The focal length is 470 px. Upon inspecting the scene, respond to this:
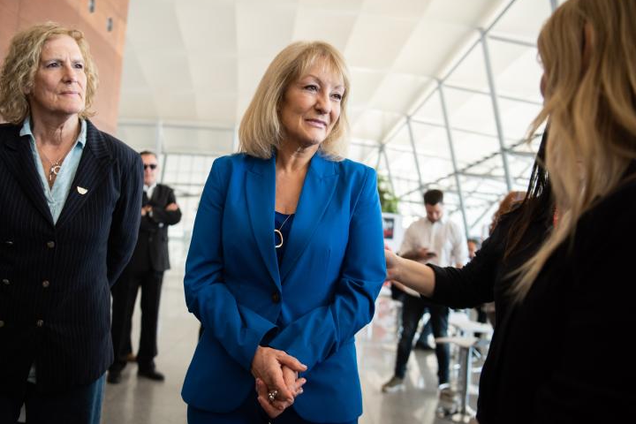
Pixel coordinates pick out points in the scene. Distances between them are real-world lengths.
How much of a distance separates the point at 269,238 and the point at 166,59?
42.1 ft

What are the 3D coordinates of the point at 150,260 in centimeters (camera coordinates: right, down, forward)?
(-157, 45, 434)

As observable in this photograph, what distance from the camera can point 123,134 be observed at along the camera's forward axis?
59.8 feet

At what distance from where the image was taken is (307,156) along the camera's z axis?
157cm

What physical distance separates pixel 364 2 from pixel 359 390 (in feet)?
31.3

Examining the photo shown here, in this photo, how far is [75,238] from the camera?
147 centimetres

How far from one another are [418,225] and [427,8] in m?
5.78

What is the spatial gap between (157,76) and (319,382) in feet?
46.3

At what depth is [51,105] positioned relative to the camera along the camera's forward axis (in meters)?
1.57

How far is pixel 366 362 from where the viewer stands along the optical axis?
228 inches

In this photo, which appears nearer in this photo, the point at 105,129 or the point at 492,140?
the point at 105,129

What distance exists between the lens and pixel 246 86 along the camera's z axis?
14.2 metres

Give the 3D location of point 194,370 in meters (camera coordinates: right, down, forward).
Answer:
(-0.35, 0.44, 1.31)

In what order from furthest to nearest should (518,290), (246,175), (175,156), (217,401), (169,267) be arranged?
(175,156) > (169,267) > (246,175) > (217,401) > (518,290)

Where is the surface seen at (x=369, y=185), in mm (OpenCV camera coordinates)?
(161, -82, 1467)

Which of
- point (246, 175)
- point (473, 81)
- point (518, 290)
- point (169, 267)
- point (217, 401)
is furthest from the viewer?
point (473, 81)

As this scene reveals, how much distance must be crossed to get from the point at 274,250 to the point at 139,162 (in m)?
0.80

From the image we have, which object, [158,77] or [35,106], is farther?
[158,77]

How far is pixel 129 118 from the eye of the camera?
17.1m

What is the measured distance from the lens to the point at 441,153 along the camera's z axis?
55.7 feet

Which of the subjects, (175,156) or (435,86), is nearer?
(435,86)

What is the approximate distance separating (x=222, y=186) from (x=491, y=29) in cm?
989

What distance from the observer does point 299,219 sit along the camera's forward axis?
4.45 feet
